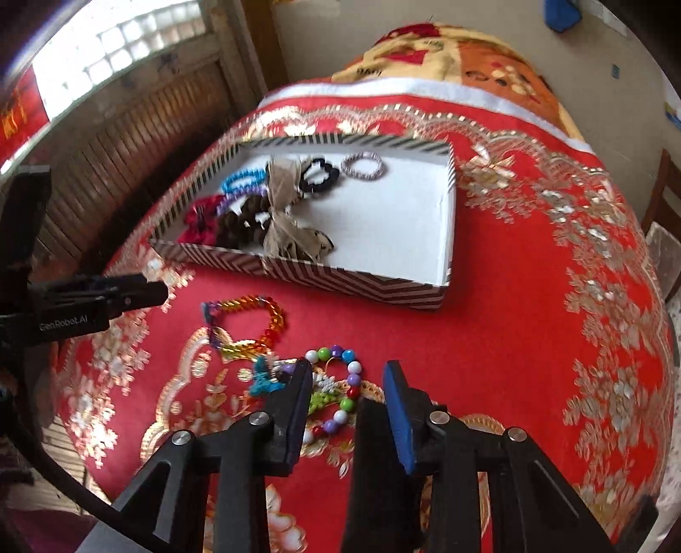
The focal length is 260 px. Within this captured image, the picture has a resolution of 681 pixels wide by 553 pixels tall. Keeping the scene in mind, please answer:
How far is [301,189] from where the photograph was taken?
282 mm

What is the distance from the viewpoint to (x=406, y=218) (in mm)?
252

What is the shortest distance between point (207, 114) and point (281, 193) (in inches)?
22.89

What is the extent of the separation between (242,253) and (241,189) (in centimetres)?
16.1

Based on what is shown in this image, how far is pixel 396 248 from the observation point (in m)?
0.23

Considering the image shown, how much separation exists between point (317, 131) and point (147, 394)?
442 mm

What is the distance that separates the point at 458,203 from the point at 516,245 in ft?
0.27

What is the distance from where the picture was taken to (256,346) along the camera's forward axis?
20.3 cm

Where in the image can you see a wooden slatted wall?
(128, 119)

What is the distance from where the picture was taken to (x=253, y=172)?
0.33 metres

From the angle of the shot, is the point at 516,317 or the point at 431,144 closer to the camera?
the point at 516,317

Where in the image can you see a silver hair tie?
(364, 165)

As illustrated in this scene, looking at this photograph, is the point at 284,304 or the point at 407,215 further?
the point at 407,215

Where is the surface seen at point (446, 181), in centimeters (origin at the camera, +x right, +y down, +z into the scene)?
(12.1, -14.2, 26.8)

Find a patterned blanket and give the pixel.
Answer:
(447, 55)

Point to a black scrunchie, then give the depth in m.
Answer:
(317, 175), 0.311 m

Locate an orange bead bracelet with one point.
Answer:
[251,326]

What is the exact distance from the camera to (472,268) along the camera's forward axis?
215 mm

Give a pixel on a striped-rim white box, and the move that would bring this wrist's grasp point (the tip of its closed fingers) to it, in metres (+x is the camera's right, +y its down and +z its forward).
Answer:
[353,283], offset (0.007, -0.050, 0.064)

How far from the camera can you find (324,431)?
0.535 feet

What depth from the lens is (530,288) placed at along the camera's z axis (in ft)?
0.65

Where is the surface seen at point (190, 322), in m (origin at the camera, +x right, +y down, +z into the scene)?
(-0.148, 0.020, 0.225)

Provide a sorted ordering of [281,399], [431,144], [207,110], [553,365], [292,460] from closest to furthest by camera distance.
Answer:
[292,460], [281,399], [553,365], [431,144], [207,110]
